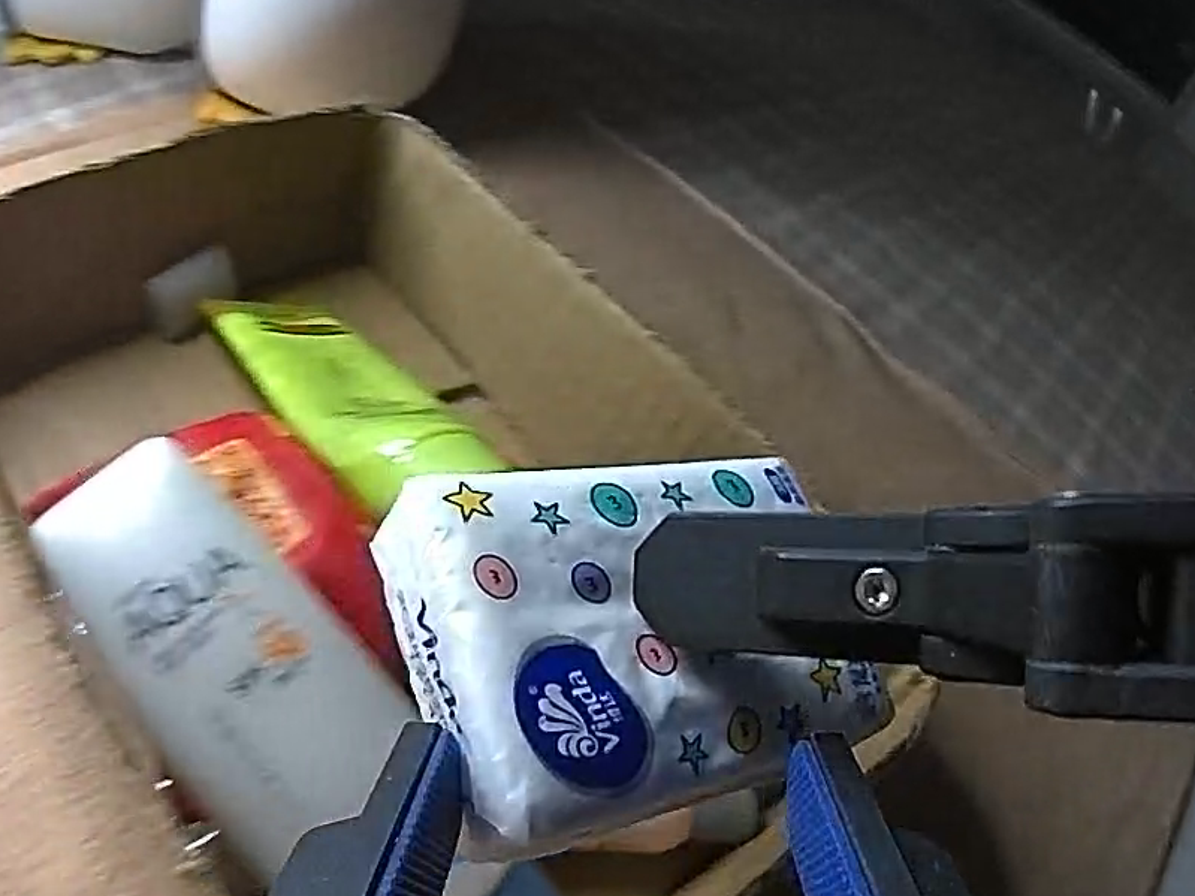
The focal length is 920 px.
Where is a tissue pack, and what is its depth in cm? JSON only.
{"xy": [582, 724], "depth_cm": 11.7}
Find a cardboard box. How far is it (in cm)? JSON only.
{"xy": [358, 217], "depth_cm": 31.8}
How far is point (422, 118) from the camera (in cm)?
41.8
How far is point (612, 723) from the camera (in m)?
0.12
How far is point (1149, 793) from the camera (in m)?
0.30
